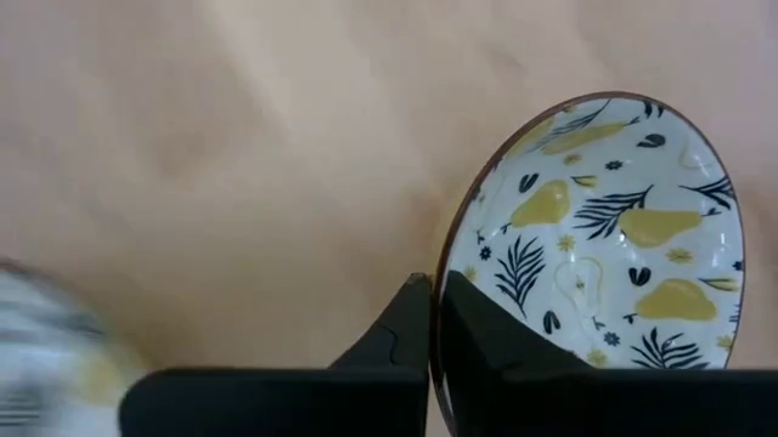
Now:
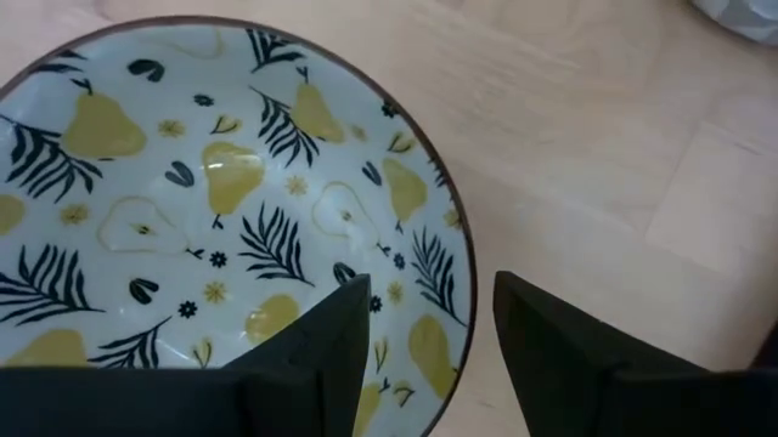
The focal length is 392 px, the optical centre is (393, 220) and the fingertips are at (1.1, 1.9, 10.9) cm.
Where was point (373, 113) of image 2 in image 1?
[724, 259]
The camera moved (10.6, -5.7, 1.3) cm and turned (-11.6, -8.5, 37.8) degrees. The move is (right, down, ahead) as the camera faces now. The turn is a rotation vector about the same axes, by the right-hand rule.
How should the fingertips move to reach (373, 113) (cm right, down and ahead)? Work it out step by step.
Match in image 1: (724, 259)
Lens distortion: small
With the camera's turn undone = (724, 259) rotated by (11.6, 8.5, -37.8) degrees = (775, -96)
Parallax in x = 775 − 373 = 402 px
Pixels from centre = 775 − 393 = 382 px
Depth = (focal length × move right − pixels from centre × move ahead) ÷ parallax = (392 × 10.6 − 382 × 1.3) ÷ 402 = (4155.2 − 496.6) ÷ 402 = 3658.6 ÷ 402 = 9.1 cm
Right of the camera = (x − centre x) × depth ÷ focal length = (373 − 393) × 9.1 ÷ 392 = -0.5 cm
Down from the camera = (y − centre y) × depth ÷ focal length = (113 − 220) × 9.1 ÷ 392 = -2.5 cm
Offset = (right, down, depth) − fingertips = (-0.5, -2.5, 9.1) − (1.1, 1.9, 10.9) = (-1.6, -4.4, -1.8) cm
Between the fingers? no
